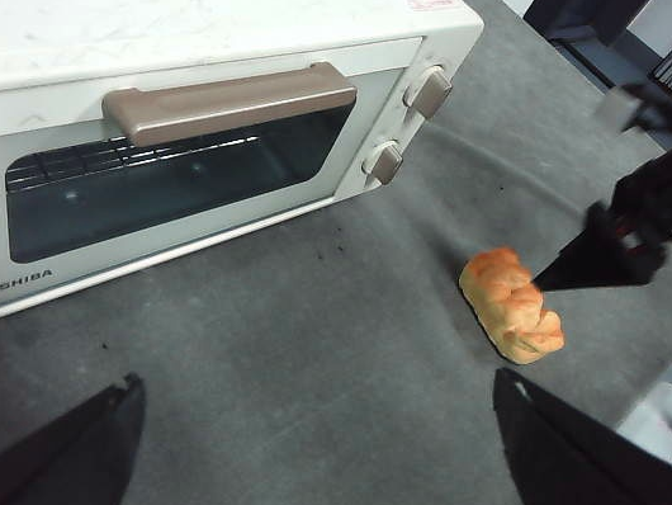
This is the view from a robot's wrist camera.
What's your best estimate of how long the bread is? 0.106 meters
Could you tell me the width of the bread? 0.057 meters
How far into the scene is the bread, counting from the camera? 0.489 meters
